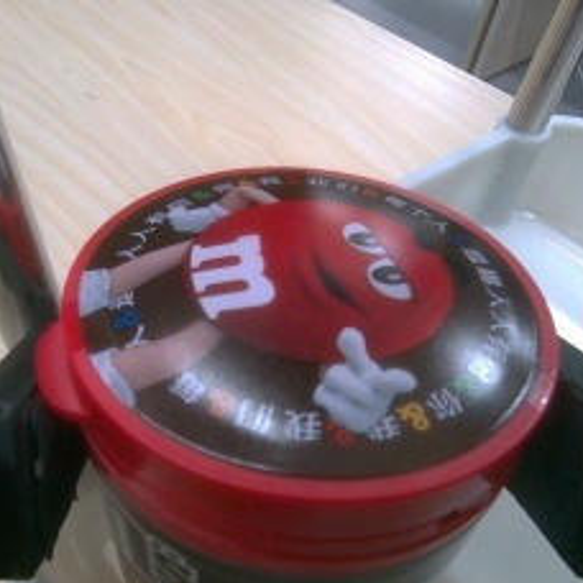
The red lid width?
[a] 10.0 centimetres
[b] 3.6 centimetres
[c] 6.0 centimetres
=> [c]
